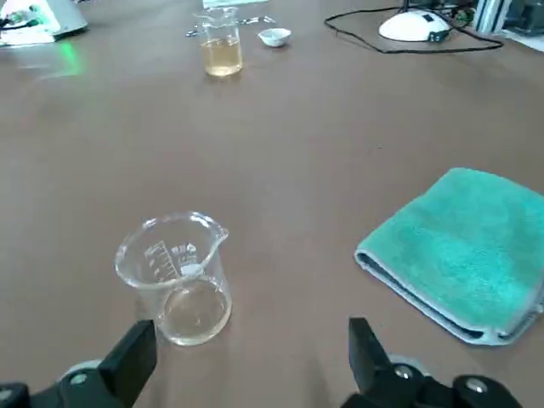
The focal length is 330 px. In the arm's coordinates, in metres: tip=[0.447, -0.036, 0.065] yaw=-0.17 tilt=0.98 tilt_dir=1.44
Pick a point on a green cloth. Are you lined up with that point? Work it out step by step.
Green cloth: at (463, 246)
Spot straight below the gripper: (267, 379)
Gap right in the image ≈ 0.150 m
Gap up in the image ≈ 0.085 m
Image right, in the arm's axes = (cos(yaw), sin(yaw)) = (cos(-0.17), sin(-0.17)) = (0.986, -0.169)
Image up, in the arm's axes = (-sin(yaw), cos(yaw)) = (0.169, 0.986)
Move = gap right × image right + gap up × image up = 0.150 × (0.986, -0.169) + 0.085 × (0.169, 0.986) = (0.162, 0.058) m
Goal = tip + move = (0.447, -0.036) + (0.162, 0.058) = (0.609, 0.022) m
Distance to move = √(0.162² + 0.058²) = 0.172 m
Lined up (within 0.02 m)? 0.172 ≥ 0.02, so no
